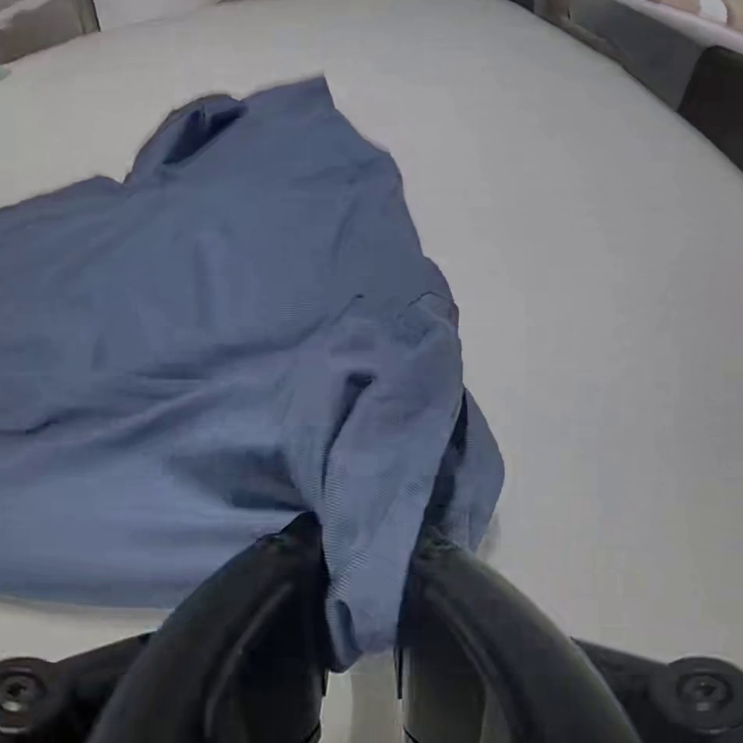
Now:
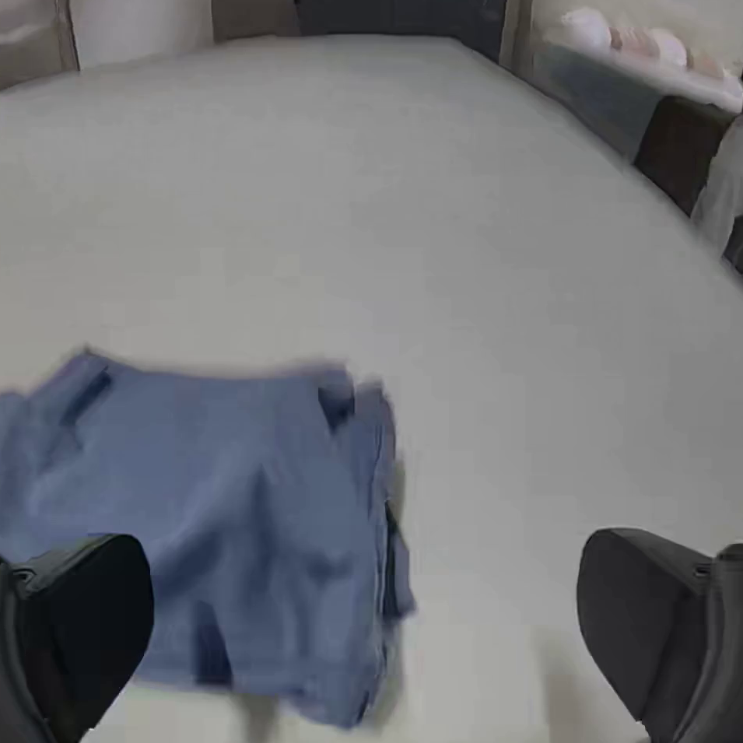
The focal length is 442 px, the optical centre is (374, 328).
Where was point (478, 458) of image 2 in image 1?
[562, 437]
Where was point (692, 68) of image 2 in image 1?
[733, 25]
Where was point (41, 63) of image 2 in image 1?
[60, 27]
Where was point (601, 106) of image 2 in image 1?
[642, 61]
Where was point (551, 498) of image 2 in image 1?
[637, 481]
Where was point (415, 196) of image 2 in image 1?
[473, 148]
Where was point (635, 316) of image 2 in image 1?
[708, 283]
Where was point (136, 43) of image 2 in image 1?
[158, 4]
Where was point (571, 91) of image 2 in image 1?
[610, 44]
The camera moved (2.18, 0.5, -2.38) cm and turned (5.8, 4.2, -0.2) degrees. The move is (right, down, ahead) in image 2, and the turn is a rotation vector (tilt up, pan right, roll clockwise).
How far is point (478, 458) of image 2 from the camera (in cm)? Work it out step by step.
Same point in image 1: (562, 437)
Lens distortion: too large to triangulate
Estimated depth ~ 22.0 cm
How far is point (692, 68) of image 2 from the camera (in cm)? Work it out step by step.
Same point in image 1: (733, 25)
Lens distortion: too large to triangulate
Estimated depth ~ 202.3 cm
